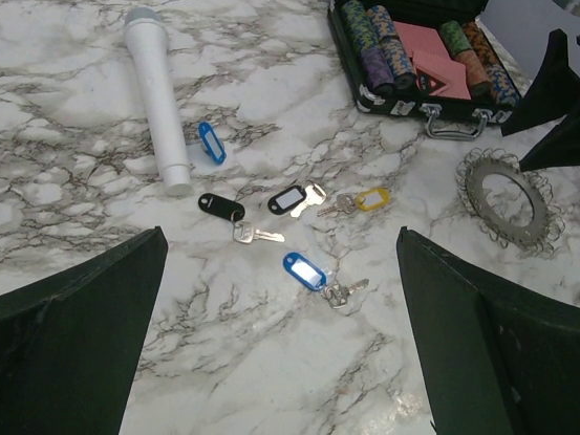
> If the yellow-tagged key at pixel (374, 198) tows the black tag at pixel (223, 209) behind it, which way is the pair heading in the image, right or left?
right
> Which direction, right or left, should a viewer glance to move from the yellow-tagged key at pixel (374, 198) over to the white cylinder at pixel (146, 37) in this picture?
left
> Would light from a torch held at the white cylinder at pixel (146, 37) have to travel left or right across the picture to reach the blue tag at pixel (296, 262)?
right
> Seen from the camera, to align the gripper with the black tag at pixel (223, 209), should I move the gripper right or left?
left
